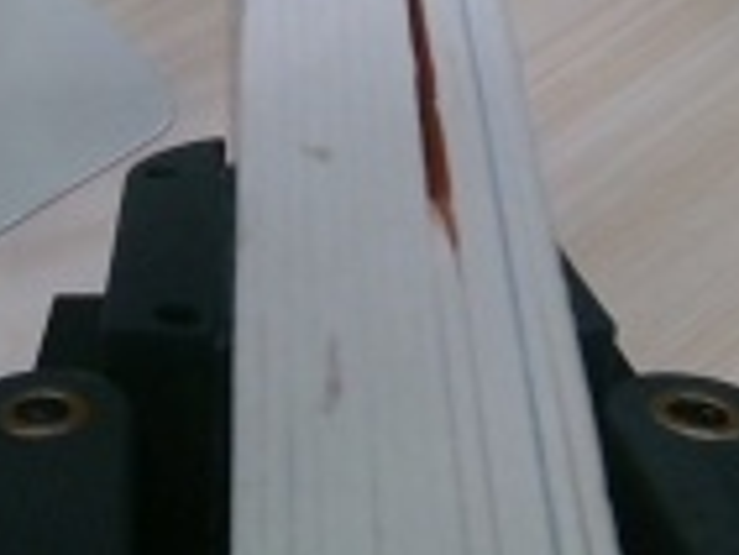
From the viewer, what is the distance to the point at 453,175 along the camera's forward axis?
0.083 m

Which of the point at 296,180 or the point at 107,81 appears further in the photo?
the point at 107,81

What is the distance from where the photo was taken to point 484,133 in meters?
0.086

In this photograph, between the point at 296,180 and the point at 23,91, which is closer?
the point at 296,180

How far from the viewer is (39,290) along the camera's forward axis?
0.236m

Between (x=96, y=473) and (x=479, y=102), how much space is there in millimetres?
40

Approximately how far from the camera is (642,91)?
279 mm

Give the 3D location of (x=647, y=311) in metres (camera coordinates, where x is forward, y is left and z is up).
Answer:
(0.252, -0.058, -0.007)

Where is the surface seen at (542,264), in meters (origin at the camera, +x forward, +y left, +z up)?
(0.080, -0.012, 0.001)

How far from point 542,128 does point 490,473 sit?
0.684 feet

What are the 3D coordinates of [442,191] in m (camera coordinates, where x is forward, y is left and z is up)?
(0.082, -0.005, 0.006)

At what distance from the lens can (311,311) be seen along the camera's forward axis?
0.075 m

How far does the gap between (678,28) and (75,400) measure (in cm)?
24.4

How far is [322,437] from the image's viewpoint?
70mm

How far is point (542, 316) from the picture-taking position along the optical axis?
0.078 meters

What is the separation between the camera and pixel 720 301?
0.256m

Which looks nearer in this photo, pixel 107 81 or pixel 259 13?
pixel 259 13

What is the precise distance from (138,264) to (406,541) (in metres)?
0.034

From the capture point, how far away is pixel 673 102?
0.279 m

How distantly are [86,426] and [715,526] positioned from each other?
1.53 inches
